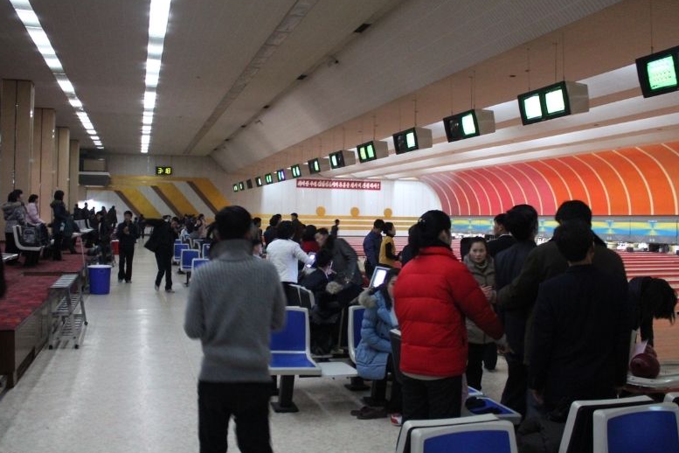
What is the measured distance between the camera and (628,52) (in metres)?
9.17

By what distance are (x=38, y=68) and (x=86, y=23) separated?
4.38 meters

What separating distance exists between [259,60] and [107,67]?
3429mm

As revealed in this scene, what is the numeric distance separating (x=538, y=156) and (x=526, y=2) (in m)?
17.4

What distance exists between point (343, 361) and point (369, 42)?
5994mm

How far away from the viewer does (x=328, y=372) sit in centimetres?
533

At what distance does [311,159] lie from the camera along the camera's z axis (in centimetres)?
2248

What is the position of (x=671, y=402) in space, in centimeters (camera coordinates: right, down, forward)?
(142, 75, 275)

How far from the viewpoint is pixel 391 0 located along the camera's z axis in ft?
29.2

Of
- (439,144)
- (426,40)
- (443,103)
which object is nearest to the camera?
(426,40)

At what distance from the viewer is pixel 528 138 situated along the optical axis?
18.9m

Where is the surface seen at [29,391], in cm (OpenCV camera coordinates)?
(-273, 145, 558)

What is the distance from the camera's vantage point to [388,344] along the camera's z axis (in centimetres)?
514

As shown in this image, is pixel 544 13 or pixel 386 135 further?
pixel 386 135

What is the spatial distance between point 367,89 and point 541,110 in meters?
4.07

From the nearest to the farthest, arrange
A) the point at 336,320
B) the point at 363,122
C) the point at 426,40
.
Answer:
the point at 336,320 → the point at 426,40 → the point at 363,122

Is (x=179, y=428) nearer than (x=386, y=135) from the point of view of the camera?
Yes

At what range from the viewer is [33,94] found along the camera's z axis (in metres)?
15.4

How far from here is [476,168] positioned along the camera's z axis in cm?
2904

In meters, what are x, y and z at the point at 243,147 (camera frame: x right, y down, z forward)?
(-3.84, -3.16, 25.39)

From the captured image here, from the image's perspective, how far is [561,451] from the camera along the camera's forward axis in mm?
2705

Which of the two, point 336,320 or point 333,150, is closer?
point 336,320

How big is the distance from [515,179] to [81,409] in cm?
2478
